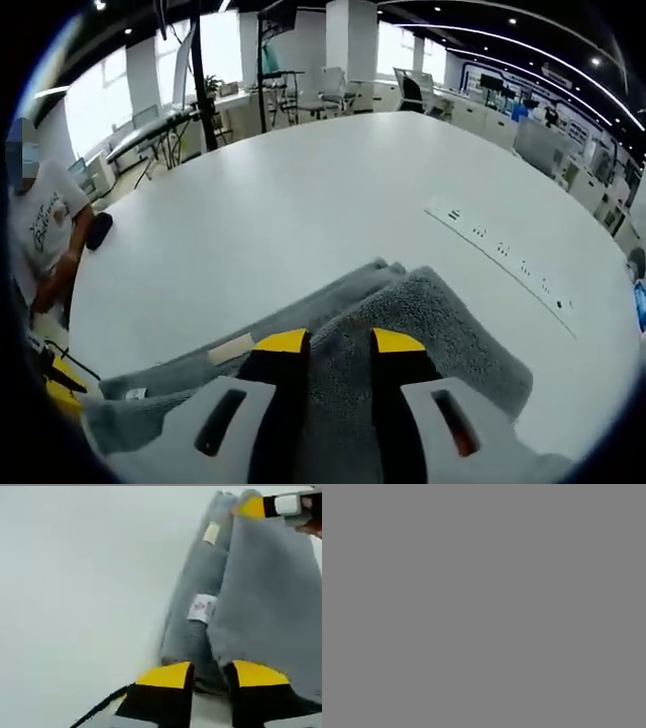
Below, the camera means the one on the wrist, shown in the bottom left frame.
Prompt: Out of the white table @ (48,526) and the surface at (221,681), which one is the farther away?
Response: The white table @ (48,526)

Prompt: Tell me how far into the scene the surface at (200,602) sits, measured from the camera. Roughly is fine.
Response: Approximately 20 cm

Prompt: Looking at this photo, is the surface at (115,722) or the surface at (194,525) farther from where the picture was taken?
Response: The surface at (194,525)

